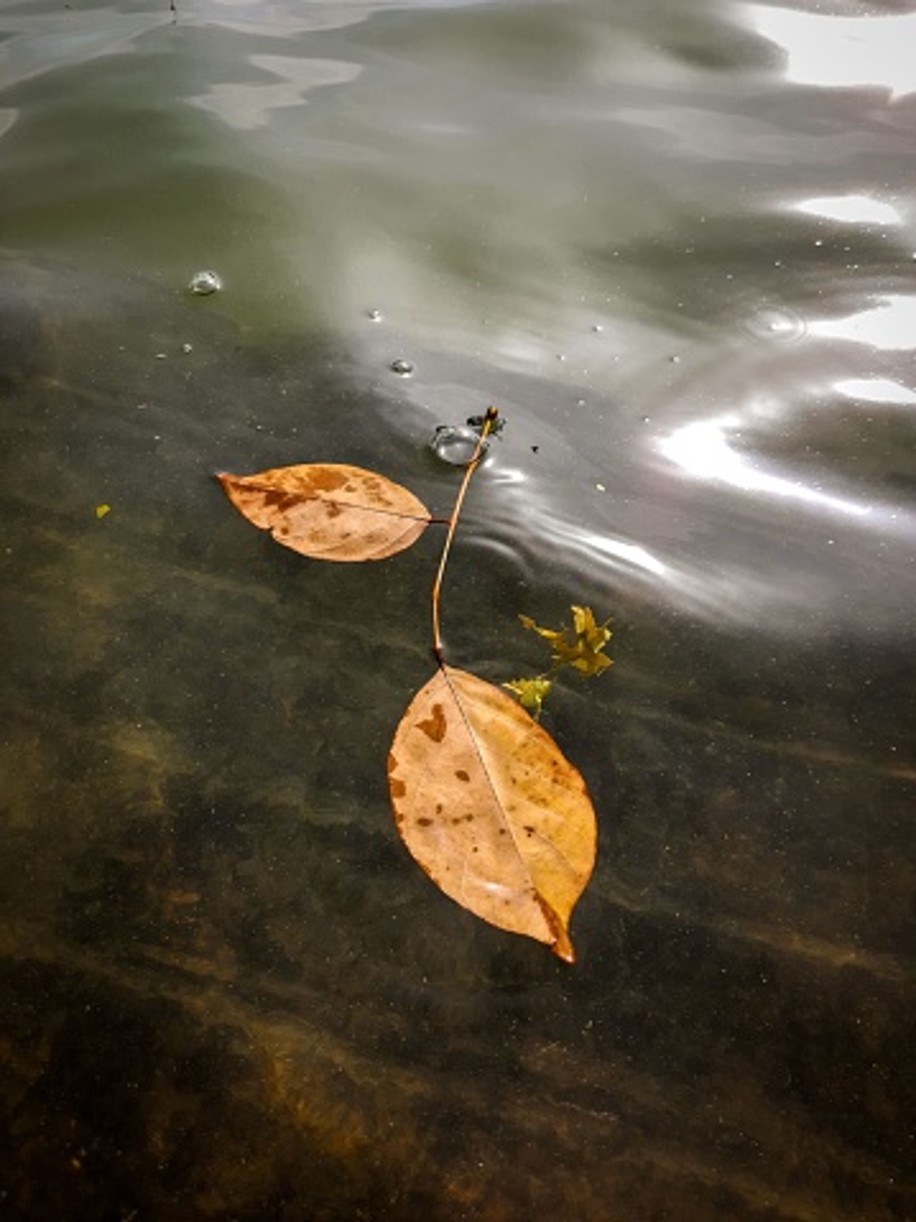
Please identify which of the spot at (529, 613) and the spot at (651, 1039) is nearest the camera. Should be the spot at (651, 1039).
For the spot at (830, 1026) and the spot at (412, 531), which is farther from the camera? It's the spot at (412, 531).
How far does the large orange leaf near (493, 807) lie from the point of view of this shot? 325 millimeters, roughly.
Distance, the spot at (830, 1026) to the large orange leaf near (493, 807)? ~97 millimeters
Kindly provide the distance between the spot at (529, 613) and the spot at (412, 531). The distance is about 44 millimeters.
